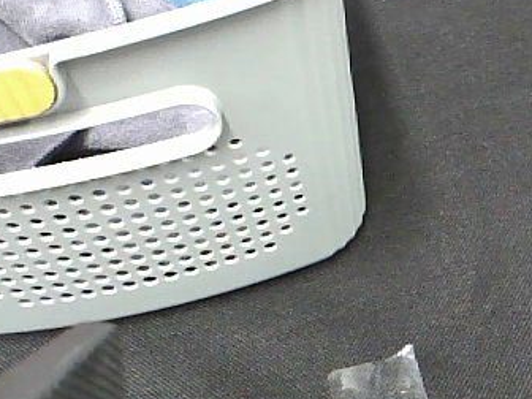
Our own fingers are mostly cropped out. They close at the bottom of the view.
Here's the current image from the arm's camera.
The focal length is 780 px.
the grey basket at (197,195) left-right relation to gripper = Left.
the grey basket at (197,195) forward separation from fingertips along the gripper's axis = 219 millimeters.
